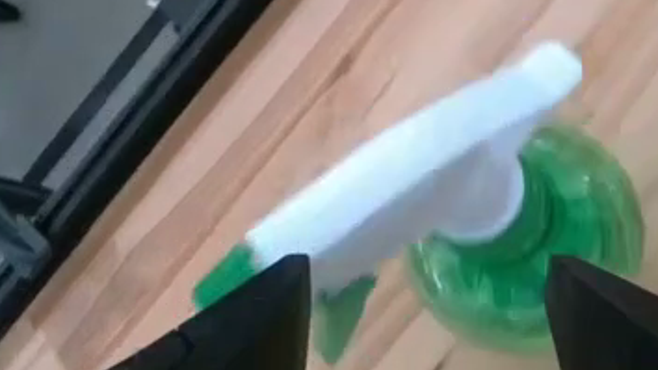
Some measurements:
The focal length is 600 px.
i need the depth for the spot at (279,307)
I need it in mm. ~86 millimetres
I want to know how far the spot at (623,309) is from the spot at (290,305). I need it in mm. ~47 millimetres
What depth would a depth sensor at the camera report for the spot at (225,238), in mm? ~317 millimetres
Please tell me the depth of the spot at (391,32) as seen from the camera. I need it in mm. ~304 millimetres
